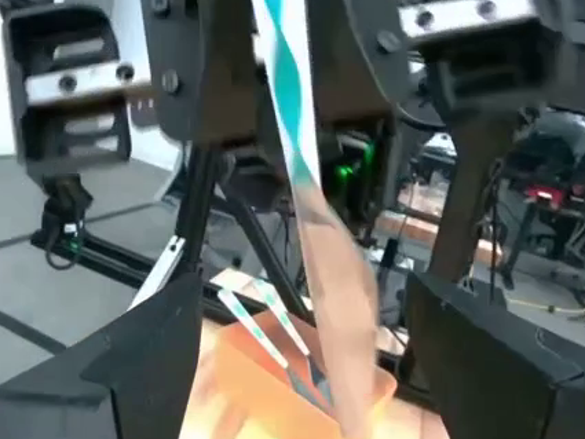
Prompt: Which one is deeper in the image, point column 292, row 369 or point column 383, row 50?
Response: Point column 292, row 369 is farther.

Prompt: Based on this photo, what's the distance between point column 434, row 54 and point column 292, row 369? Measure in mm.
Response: 437 mm

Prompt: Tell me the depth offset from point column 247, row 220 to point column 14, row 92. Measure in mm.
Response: Approximately -468 mm.

